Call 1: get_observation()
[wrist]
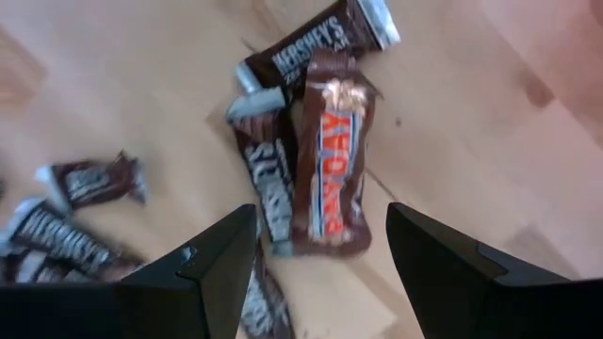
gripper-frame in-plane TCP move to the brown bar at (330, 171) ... Right by 2mm; up by 9mm.
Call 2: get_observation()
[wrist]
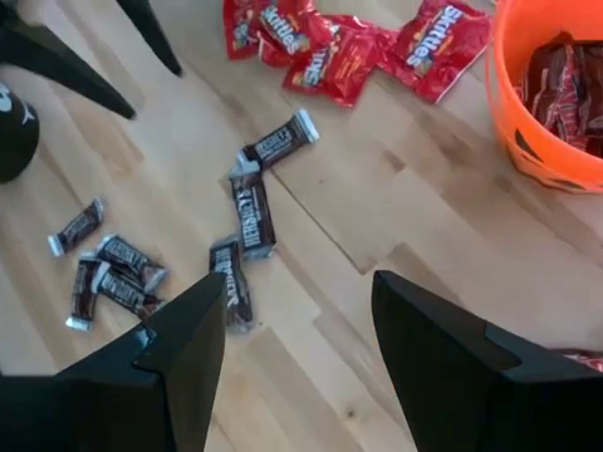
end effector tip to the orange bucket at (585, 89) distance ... 270mm.
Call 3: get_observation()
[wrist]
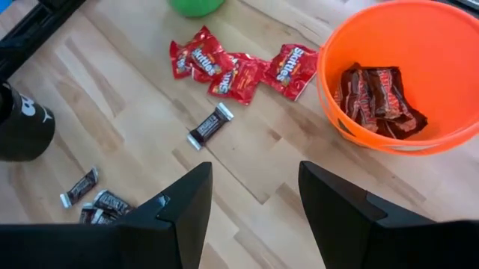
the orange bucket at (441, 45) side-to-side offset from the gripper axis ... Right by 195mm.
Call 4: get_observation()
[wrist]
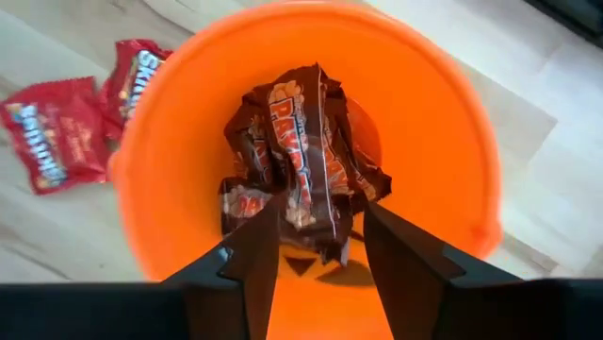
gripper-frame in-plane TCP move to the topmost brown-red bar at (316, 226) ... Left by 3mm; down by 28mm.
